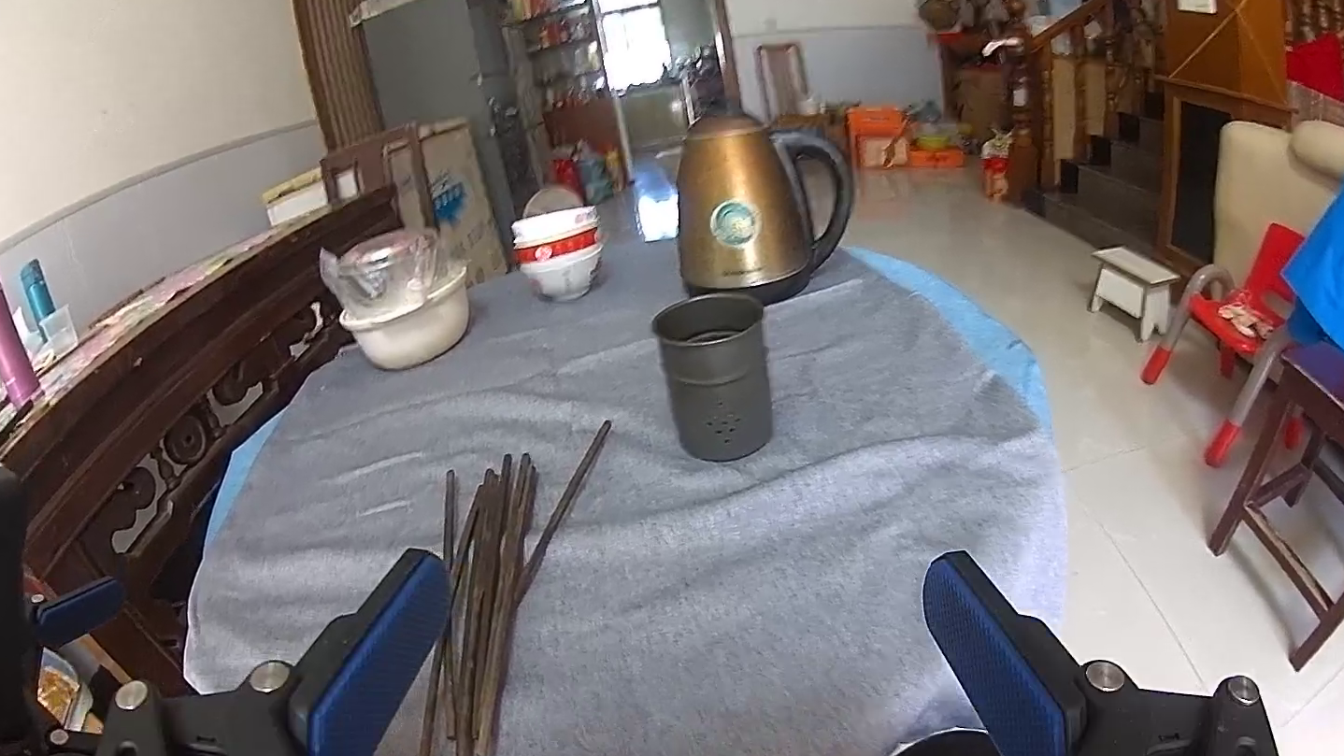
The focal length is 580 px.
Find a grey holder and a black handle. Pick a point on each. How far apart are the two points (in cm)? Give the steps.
Grey holder: at (710, 380), depth ≈ 38.3 cm
Black handle: at (799, 145), depth ≈ 60.1 cm
Difference across the image ≈ 29.1 cm
Depth difference = 60.1 - 38.3 = 21.8 cm
Straight-line distance = sqrt(difference across the image^2 + depth difference^2) = sqrt(29.1^2 + 21.8^2) = 36.4 cm
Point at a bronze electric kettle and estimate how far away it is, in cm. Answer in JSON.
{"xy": [747, 237], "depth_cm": 60.3}
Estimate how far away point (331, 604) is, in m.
0.336
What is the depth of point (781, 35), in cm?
401.2
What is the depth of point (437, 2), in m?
2.323
